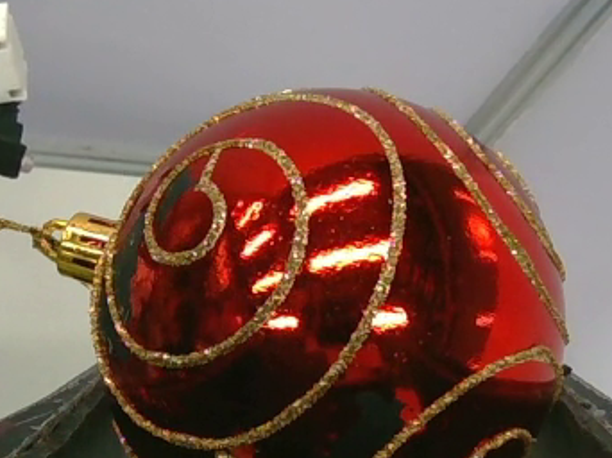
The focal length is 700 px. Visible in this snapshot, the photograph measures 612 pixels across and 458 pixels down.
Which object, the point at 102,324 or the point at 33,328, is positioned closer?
the point at 102,324

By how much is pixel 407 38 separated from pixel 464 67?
9.4 centimetres

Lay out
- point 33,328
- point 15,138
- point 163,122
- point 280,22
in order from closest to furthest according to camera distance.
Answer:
1. point 15,138
2. point 33,328
3. point 280,22
4. point 163,122

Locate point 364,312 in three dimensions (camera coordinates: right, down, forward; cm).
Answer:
(0.7, 1.0, 8.4)

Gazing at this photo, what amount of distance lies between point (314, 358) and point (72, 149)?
69.7 centimetres

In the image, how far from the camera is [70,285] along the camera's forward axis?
61.1 centimetres

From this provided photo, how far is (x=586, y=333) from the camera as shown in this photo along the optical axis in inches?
28.80

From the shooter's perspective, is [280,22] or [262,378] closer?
[262,378]

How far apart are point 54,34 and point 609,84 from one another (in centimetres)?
54.6

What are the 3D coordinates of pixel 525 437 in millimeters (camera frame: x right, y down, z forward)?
(31, 30, 96)

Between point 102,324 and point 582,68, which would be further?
point 582,68

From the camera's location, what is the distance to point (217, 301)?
3.45 inches

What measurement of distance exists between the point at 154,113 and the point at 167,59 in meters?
0.072

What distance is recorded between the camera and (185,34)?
669mm

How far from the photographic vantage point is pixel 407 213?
8.8 centimetres

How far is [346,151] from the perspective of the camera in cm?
9.2

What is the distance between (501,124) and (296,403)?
821 millimetres

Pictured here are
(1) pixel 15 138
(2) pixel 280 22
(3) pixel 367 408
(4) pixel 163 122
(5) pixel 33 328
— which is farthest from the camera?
(4) pixel 163 122

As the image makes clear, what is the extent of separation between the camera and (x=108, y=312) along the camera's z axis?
3.87 inches

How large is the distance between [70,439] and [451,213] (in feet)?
0.201

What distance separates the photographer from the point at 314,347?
8.4cm

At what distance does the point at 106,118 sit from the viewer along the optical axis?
2.405 ft

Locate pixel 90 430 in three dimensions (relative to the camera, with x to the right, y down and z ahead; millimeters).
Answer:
(-32, 30, 106)
